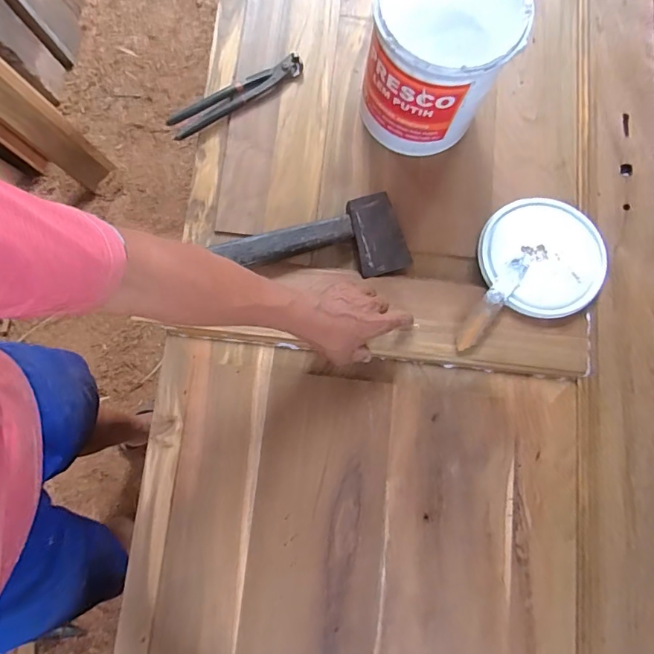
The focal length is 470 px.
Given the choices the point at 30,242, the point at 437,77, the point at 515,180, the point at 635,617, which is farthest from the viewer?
the point at 515,180

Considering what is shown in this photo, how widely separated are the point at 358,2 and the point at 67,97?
1132 mm

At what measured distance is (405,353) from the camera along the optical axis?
660mm

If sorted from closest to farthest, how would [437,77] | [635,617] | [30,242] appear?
[30,242]
[437,77]
[635,617]

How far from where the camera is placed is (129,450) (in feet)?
4.17

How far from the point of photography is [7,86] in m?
1.11

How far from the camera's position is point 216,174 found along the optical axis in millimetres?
696

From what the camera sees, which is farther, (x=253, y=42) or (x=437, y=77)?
(x=253, y=42)

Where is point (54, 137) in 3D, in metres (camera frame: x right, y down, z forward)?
(-0.705, -0.491, 1.192)

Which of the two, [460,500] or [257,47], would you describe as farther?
[257,47]

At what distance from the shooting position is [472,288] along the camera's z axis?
671 millimetres

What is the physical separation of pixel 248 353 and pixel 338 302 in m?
0.16

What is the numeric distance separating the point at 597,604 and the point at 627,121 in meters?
0.68

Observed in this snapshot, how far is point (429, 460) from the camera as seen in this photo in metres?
0.64

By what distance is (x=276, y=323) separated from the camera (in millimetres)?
528

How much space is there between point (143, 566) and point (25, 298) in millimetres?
455

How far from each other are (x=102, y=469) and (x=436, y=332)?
1018 millimetres

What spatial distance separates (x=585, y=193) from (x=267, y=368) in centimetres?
53.9

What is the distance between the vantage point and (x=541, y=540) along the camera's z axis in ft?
2.06

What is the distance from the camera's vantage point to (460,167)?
0.72 m

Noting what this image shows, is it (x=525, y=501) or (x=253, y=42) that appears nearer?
(x=525, y=501)

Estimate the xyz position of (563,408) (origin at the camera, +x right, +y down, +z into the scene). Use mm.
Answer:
(322, 110, 657)

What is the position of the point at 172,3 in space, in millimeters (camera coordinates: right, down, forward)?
(-515, -1081, 1543)
